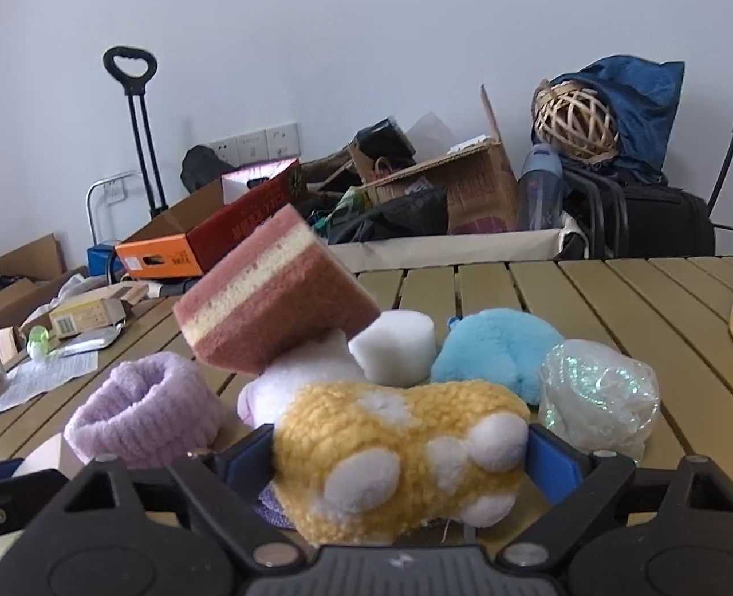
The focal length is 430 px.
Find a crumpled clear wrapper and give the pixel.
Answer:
(600, 398)

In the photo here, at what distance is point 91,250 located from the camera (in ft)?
3.617

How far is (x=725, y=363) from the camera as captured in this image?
221mm

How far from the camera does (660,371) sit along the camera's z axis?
234 millimetres

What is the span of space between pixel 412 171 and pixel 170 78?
0.907m

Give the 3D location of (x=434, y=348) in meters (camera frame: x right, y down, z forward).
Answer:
(0.045, 0.033, 0.280)

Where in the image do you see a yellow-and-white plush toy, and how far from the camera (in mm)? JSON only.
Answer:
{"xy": [401, 455], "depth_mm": 113}

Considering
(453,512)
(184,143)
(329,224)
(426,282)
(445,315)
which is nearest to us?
(453,512)

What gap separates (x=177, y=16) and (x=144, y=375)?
1217mm

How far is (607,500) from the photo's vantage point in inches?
2.52

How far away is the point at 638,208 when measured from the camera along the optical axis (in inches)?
23.31

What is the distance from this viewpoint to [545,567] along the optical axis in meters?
0.049

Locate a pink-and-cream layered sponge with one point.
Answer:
[277, 297]

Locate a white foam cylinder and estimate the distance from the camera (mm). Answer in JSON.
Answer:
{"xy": [395, 354], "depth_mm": 274}

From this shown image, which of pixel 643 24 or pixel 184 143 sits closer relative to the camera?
pixel 643 24

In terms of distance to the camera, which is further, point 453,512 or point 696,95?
point 696,95

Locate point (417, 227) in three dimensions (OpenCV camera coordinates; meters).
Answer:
(0.066, -0.094, 0.560)

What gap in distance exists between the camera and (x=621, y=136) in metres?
0.731

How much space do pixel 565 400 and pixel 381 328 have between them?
0.149 meters

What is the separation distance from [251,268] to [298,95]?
99.3 centimetres

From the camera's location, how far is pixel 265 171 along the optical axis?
0.896m
